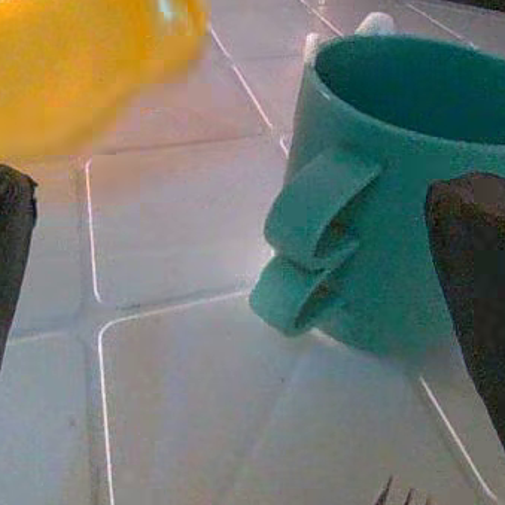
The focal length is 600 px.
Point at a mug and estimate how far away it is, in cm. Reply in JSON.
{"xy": [361, 134], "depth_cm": 15.3}
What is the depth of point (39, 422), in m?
0.17
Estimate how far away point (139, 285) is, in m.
0.23
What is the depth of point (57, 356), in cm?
19.5
